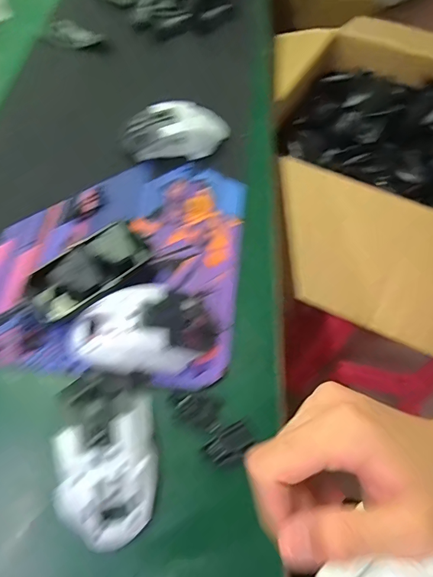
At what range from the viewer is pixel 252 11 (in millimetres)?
674

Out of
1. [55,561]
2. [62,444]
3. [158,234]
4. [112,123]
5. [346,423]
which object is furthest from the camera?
[112,123]

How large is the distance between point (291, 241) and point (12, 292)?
0.327 metres

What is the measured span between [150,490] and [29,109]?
49.9cm

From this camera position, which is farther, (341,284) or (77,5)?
(77,5)

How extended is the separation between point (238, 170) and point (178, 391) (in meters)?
0.256

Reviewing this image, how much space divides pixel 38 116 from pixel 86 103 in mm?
69

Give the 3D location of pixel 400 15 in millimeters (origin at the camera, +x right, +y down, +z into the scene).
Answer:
(990, -1475, 2236)

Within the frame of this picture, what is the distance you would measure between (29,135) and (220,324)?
38.9cm

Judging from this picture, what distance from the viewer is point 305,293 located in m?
0.518

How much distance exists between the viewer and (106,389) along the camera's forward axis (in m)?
0.321

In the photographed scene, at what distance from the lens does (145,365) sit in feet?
1.085

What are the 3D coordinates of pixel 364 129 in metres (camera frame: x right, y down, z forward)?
(0.254, -0.275, 0.715)

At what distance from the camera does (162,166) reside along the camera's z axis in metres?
0.461

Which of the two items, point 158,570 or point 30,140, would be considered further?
point 30,140

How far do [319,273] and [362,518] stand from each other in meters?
0.363

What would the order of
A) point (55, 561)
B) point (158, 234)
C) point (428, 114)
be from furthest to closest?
point (428, 114)
point (158, 234)
point (55, 561)

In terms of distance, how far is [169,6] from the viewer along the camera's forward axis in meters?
0.612

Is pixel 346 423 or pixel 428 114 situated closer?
pixel 346 423

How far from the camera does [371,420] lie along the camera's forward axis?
0.201 metres

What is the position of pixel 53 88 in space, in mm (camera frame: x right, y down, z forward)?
(-221, -271, 562)

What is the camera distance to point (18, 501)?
0.327m

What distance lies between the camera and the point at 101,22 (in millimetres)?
592
